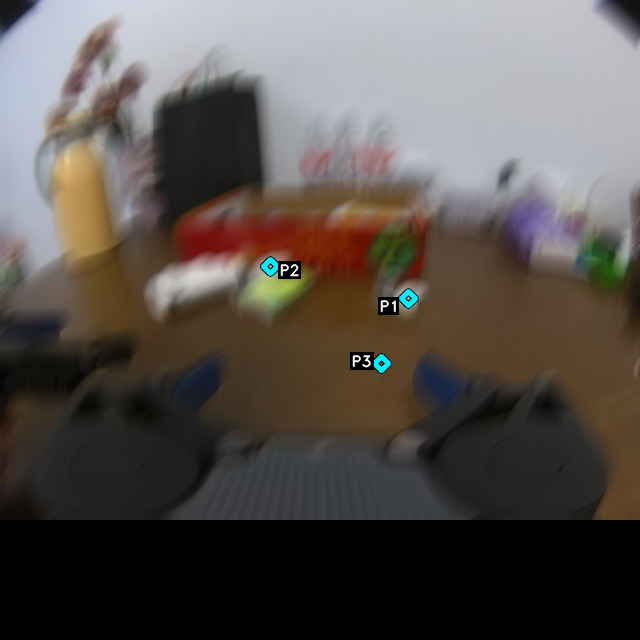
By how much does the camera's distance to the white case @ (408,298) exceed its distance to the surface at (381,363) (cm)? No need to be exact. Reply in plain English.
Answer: 7 cm behind.
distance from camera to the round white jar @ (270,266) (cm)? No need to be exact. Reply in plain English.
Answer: Close to 33 cm.
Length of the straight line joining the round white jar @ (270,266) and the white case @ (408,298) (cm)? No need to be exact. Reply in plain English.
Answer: 15 cm
